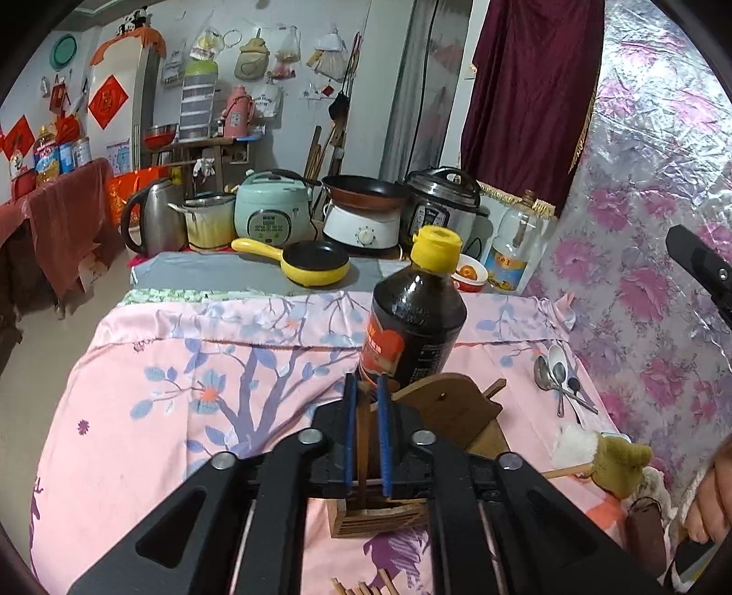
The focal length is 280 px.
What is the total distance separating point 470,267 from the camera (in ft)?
2.194

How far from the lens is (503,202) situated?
76.0 centimetres

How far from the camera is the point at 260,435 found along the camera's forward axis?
30.0 cm

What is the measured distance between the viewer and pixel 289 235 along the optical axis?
2.277ft

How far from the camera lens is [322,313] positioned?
49.2cm

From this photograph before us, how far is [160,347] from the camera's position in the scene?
0.366 meters

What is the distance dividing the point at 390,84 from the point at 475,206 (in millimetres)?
1546

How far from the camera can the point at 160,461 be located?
23.1 centimetres

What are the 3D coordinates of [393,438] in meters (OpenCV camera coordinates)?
(0.008, 0.038, 0.079)

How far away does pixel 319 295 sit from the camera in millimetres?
514

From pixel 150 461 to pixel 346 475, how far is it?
0.329 metres

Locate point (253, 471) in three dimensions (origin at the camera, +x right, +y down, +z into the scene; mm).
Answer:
(-33, 46, 67)

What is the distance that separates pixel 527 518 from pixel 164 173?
201.9 centimetres

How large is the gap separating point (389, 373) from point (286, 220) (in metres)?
0.581

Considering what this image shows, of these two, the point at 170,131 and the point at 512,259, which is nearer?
the point at 512,259

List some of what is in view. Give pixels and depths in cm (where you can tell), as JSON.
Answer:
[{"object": "brown chopstick", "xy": [363, 439]}, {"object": "pink floral cloth", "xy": [182, 366], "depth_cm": 35.0}, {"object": "yellow cap", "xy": [437, 250], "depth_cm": 17.9}, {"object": "wooden utensil holder", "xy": [377, 520], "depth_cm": 17.6}, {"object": "yellow pan", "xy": [311, 263], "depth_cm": 57.8}, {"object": "floral-covered wall", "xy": [641, 228]}]

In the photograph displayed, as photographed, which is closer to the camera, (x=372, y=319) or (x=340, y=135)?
(x=372, y=319)

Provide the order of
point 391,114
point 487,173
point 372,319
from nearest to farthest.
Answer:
point 372,319 → point 487,173 → point 391,114
